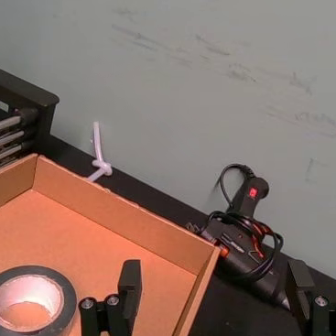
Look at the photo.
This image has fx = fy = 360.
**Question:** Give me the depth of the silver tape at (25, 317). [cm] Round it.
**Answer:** approx. 26 centimeters

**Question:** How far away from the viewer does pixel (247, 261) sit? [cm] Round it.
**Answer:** approx. 33 centimeters

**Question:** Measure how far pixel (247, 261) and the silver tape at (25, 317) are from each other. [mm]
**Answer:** approx. 189 millimeters

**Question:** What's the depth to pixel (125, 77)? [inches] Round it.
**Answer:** approx. 17 inches

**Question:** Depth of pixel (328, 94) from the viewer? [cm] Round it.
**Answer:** approx. 35 centimeters

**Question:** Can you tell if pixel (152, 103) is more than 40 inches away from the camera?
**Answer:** nope

